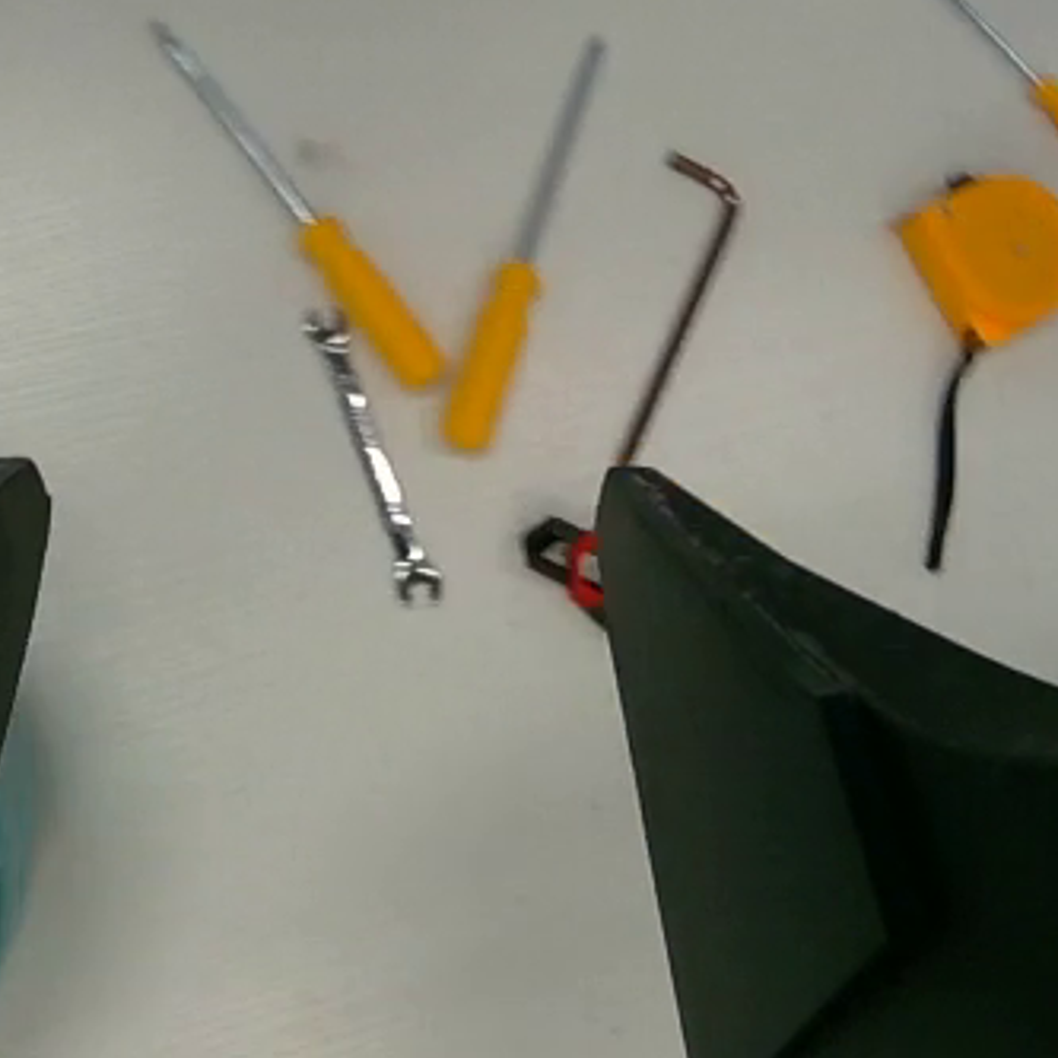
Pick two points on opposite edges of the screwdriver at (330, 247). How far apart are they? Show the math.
Physical size ≈ 16.0 cm
Opposite edges: (162, 23), (431, 381)
Apparent size = √((431 - 162)² + (381 - 23)²) = 448 px
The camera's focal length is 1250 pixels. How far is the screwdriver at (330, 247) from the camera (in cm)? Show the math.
Depth = focal length · physical size / apparent size = 1250 · 16.0 / 448 = 44.6 cm
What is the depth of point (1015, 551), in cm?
45.4
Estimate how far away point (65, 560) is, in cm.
41.3
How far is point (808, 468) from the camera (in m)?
0.449
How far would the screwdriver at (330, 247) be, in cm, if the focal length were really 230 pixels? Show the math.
Depth = focal length · physical size / apparent size = 230 · 16.0 / 448 = 8.2 cm
